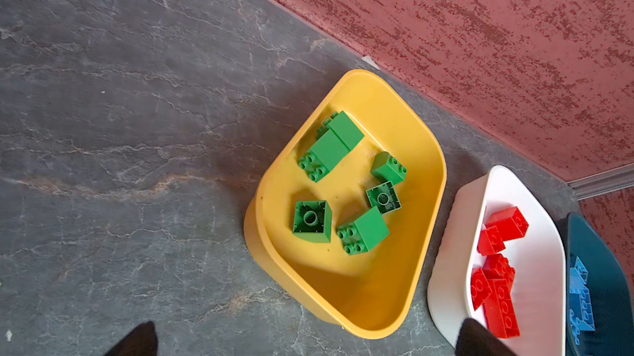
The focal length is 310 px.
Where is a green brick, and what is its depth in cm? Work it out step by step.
Position in the image: (311, 225)
Opposite edges: (312, 201), (312, 242)
Span in the image = 242 - 201 = 41 px
Real span ≈ 3.8 cm
Distance = focal length × real span / span in the image = 310 × 3.8 / 41 = 28.7 cm
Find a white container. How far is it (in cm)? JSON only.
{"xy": [535, 253], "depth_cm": 45.2}
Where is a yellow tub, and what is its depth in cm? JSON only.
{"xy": [357, 291], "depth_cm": 30.8}
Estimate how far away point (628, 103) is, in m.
0.511
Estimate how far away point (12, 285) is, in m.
0.195
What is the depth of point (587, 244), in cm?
51.8
